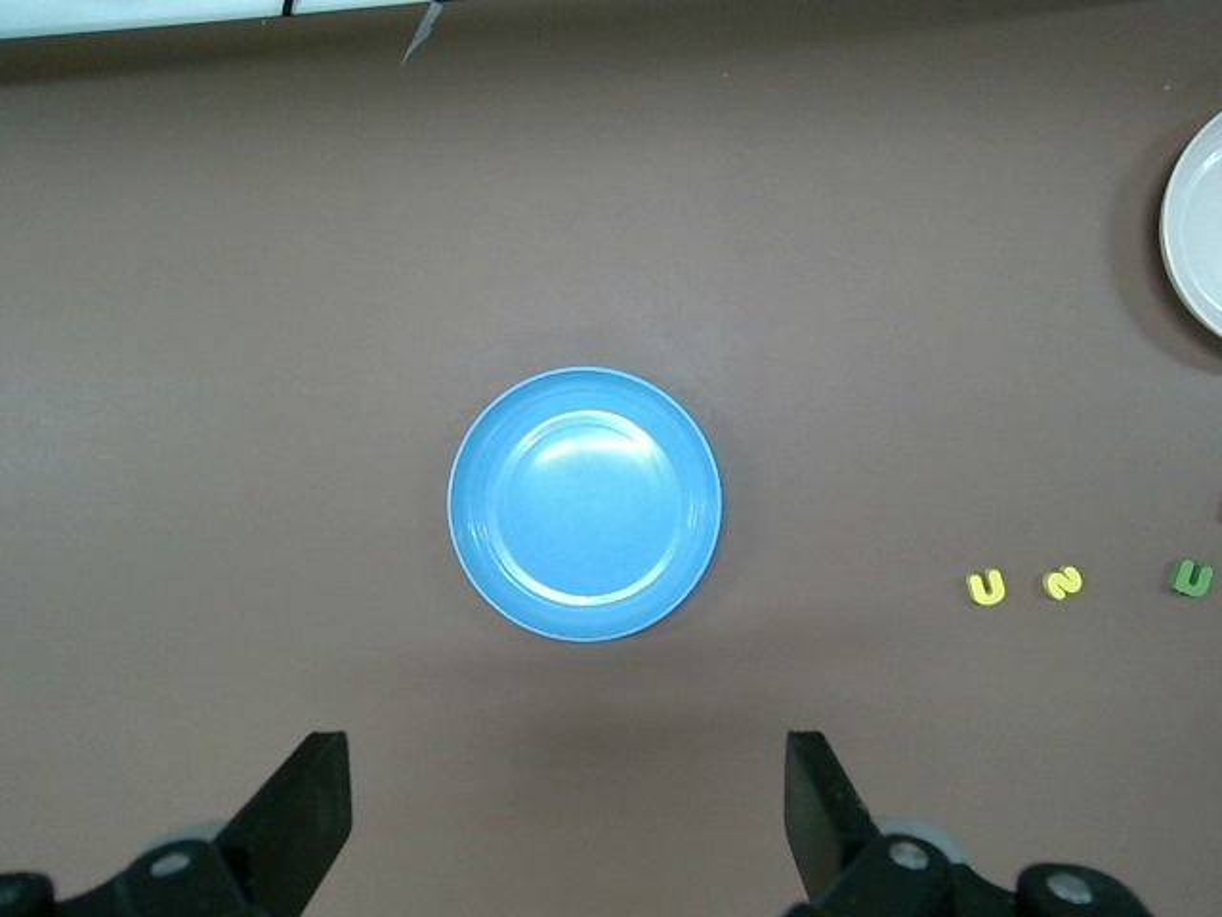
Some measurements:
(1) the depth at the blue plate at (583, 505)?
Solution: Close to 550 millimeters.
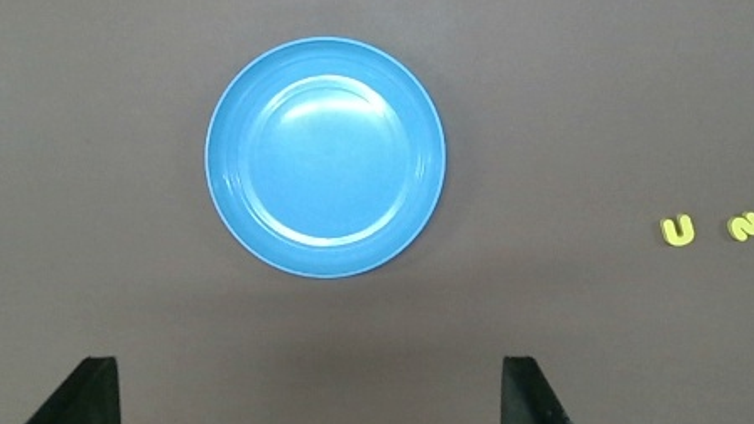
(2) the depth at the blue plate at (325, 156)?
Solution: Close to 550 millimeters.
